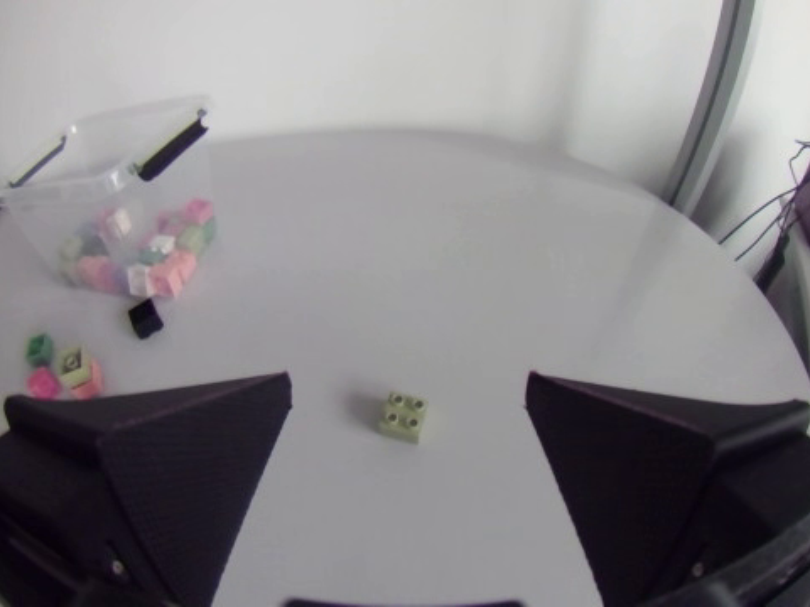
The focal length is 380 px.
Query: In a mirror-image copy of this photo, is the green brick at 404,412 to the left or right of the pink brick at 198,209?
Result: Left.
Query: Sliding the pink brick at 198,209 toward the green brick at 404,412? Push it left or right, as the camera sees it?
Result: Right.
